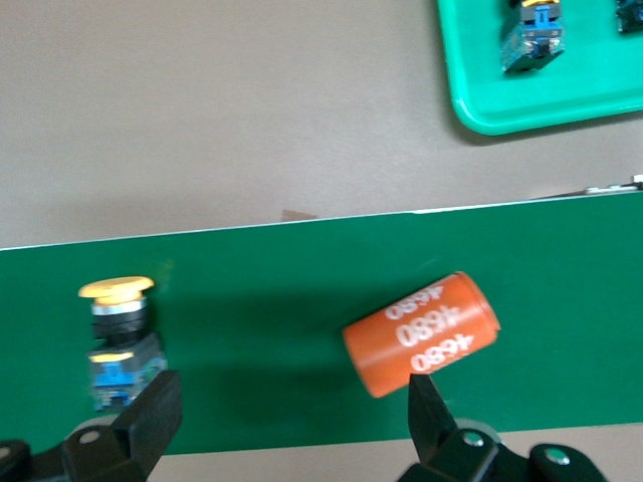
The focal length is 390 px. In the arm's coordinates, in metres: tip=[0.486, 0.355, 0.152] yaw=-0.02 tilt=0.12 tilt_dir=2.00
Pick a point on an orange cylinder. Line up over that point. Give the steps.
Orange cylinder: pixel (445, 321)
Going straight down, the gripper lands at: (313, 334)
Error right in the image ≈ 0.078 m
Error up in the image ≈ 0.012 m
Image right, in the arm's axes = (cos(yaw), sin(yaw)) = (cos(-0.02), sin(-0.02)) = (1.000, -0.020)
Image up, in the arm's axes = (-sin(yaw), cos(yaw)) = (0.020, 1.000)
Move = error right × image right + error up × image up = 0.078 × (1.000, -0.020) + 0.012 × (0.020, 1.000) = (0.078, 0.010) m
Goal = tip + move = (0.486, 0.355) + (0.078, 0.010) = (0.564, 0.365) m
Length of the move = √(0.078² + 0.010²) = 0.079 m
Already lined up (within 0.02 m)? 0.079 ≥ 0.02, so no
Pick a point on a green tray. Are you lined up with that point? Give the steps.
Green tray: pixel (593, 80)
Going straight down, the gripper lands at: (313, 334)
Error right in the image ≈ 0.220 m
Error up in the image ≈ 0.182 m
Image right, in the arm's axes = (cos(yaw), sin(yaw)) = (cos(-0.02), sin(-0.02)) = (1.000, -0.020)
Image up, in the arm's axes = (-sin(yaw), cos(yaw)) = (0.020, 1.000)
Move = error right × image right + error up × image up = 0.220 × (1.000, -0.020) + 0.182 × (0.020, 1.000) = (0.224, 0.178) m
Goal = tip + move = (0.486, 0.355) + (0.224, 0.178) = (0.710, 0.533) m
Length of the move = √(0.224² + 0.178²) = 0.286 m
Lined up (within 0.02 m)? 0.286 ≥ 0.02, so no
